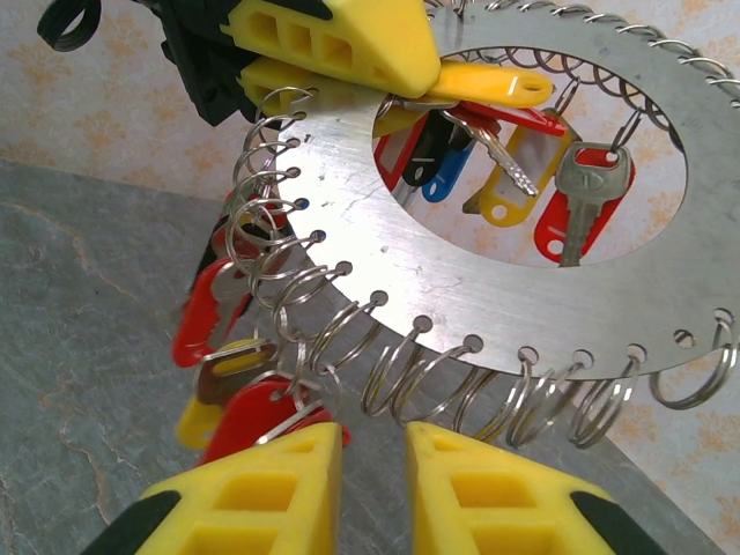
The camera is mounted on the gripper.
What is the distance that the fingertips are from the glossy red-tagged key near (x=550, y=228)?
About 122 millimetres
Do the fingers need to come up or go down in the wrist cam's view to aim at the silver key near (x=590, y=185)?
Up
Tool tip moves 50 millimetres along its heading. Still short of the silver key near (x=590, y=185) afterwards?
Yep
to reach the silver key near (x=590, y=185) do the jaws go right?
Yep
